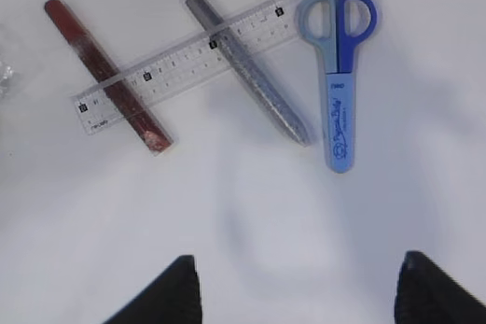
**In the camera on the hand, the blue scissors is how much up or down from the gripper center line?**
up 19 mm

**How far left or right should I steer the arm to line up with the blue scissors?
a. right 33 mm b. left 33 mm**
a

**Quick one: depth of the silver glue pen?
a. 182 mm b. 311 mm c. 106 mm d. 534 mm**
b

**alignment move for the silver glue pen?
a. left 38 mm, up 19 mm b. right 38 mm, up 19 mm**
a

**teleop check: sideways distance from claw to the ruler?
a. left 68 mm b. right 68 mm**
a

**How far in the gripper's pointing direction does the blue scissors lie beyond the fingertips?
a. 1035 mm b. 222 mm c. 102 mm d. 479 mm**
b

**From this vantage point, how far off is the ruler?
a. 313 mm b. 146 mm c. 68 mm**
a

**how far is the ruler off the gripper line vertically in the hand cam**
up 11 mm

